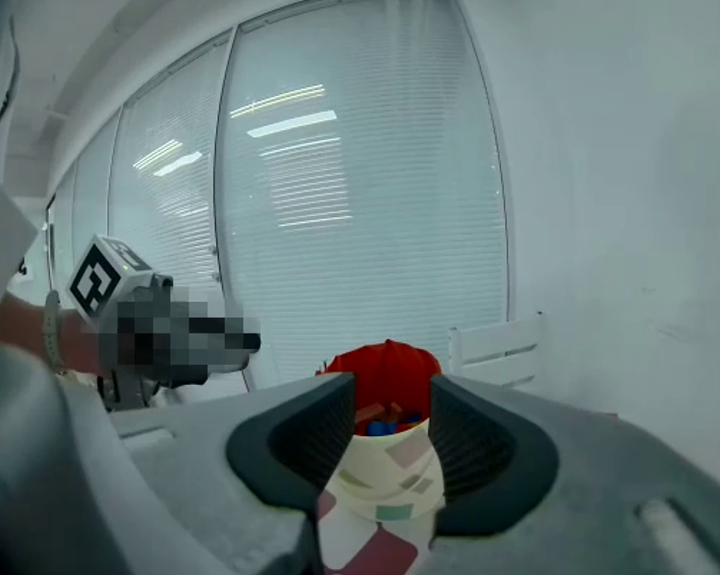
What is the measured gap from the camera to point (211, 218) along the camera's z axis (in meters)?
0.779

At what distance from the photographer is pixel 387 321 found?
75.2 cm

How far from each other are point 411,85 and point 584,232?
0.815 m

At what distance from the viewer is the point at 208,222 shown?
0.789 m

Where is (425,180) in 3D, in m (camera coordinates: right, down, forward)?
(0.210, -0.352, 0.638)

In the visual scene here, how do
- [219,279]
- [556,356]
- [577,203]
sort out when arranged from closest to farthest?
[577,203]
[556,356]
[219,279]

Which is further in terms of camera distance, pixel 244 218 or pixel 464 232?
pixel 244 218

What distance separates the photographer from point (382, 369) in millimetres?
348

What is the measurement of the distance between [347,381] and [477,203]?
0.723 metres

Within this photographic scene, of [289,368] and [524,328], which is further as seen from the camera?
[289,368]

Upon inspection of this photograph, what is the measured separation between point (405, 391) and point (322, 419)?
28.9 cm

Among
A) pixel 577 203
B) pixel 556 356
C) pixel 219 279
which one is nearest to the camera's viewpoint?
pixel 577 203

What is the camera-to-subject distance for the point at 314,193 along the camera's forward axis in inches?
28.25

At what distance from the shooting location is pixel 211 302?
2.785 ft

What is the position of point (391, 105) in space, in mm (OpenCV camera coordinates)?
(89, -636, 604)

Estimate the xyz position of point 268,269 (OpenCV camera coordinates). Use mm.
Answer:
(-347, -64, 802)

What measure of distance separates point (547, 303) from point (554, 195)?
0.388 metres

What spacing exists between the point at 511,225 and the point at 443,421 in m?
0.718

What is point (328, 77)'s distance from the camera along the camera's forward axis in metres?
0.620

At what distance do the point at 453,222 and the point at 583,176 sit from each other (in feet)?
1.645

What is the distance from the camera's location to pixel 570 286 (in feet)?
1.832

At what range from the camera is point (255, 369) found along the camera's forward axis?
2.972 ft
